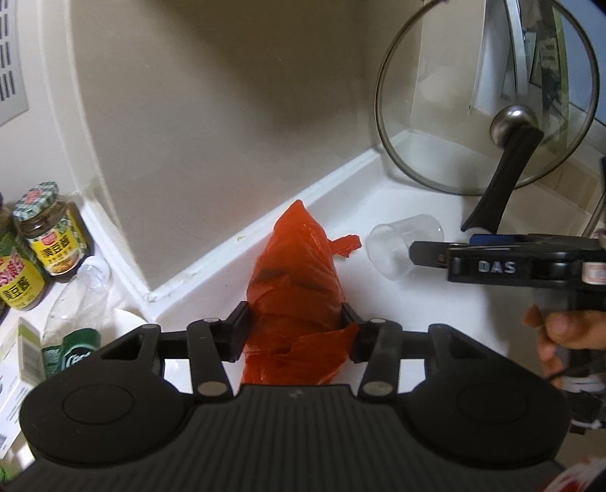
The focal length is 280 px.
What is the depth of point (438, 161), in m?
0.410
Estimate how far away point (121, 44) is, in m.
0.086
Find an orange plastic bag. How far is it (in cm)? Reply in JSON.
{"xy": [297, 344], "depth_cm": 11.9}
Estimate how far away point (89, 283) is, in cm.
22.2
